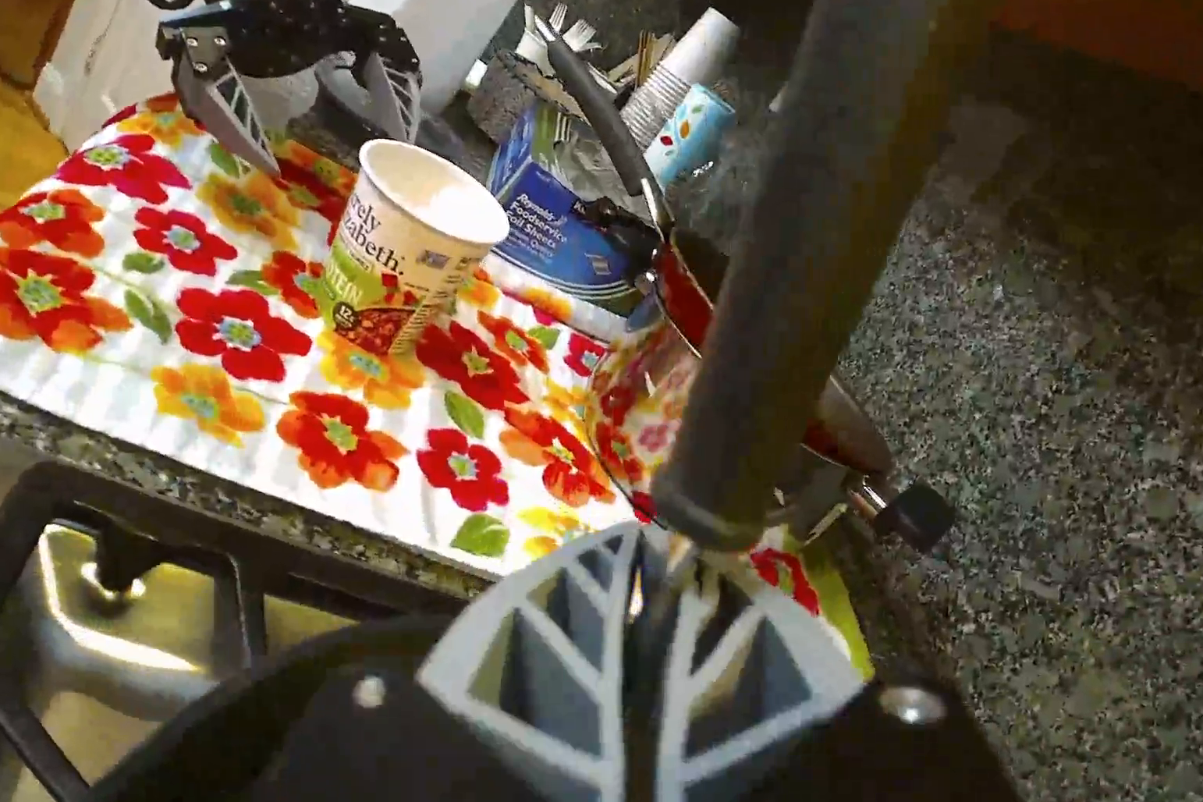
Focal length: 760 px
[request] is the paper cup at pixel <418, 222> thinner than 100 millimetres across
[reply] Yes.
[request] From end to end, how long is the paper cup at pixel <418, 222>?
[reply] 120 millimetres.
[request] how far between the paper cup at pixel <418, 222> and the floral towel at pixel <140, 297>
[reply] 134 millimetres.
